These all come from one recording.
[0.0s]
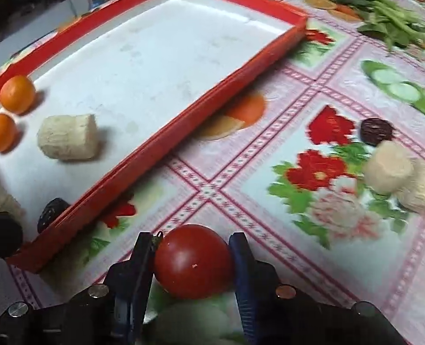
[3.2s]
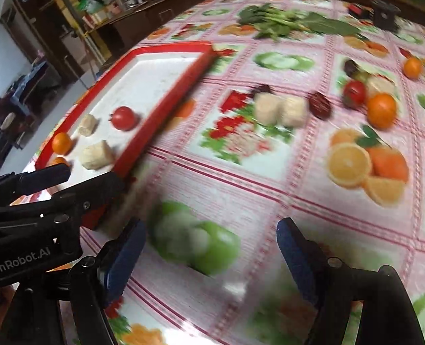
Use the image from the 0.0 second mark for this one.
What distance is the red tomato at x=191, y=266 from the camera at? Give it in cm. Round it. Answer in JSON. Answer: {"result_cm": 10}
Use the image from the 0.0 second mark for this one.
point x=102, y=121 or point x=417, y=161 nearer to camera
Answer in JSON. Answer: {"result": "point x=417, y=161"}
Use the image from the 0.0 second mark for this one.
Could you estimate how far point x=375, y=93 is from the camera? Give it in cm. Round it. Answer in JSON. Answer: {"result_cm": 19}
